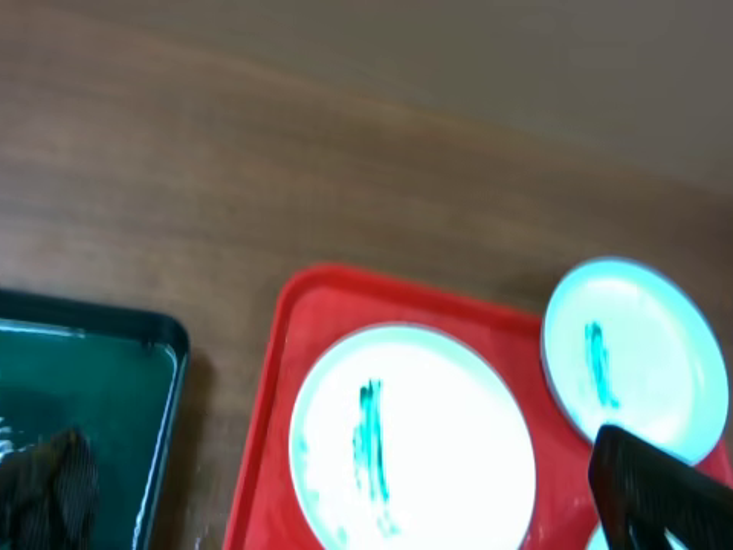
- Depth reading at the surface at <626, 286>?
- ~49 centimetres
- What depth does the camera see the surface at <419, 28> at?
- ~49 centimetres
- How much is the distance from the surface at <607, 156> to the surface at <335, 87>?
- ~35 centimetres
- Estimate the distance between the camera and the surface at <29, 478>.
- ~7 centimetres
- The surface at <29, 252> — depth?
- ~36 centimetres
